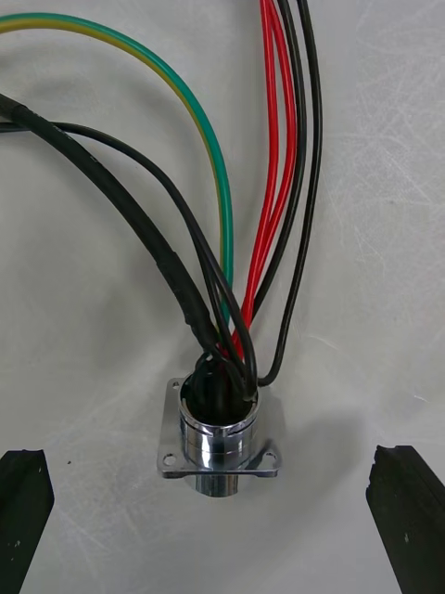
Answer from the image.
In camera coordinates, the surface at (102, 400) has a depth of 12.7cm.
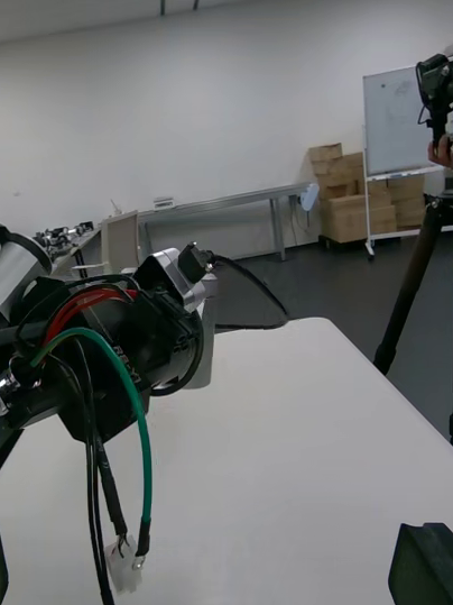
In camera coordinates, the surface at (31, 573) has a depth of 50.9cm.
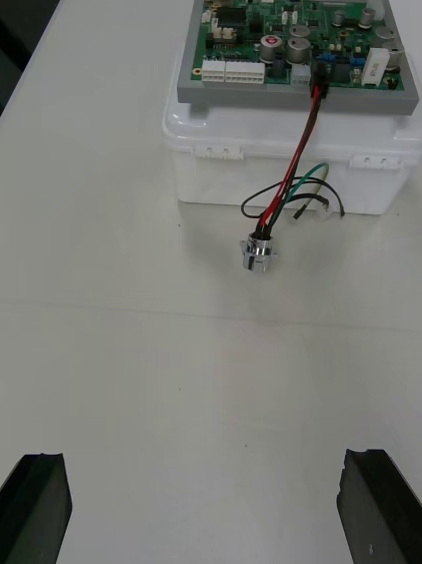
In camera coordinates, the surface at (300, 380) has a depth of 34.8cm.
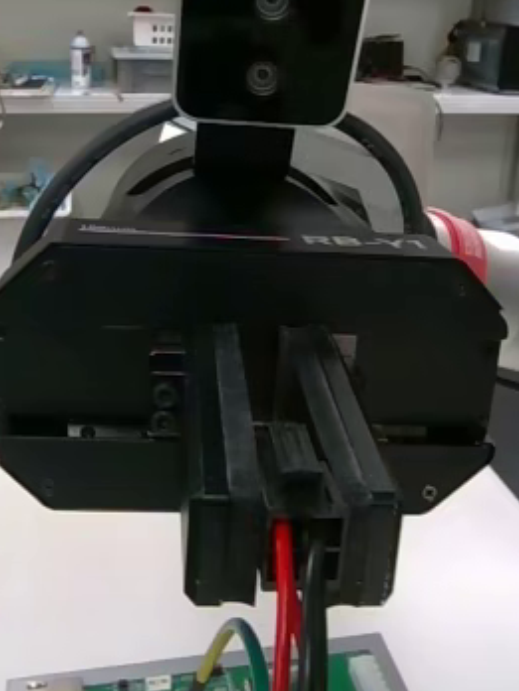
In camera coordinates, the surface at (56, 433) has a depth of 17.3cm.
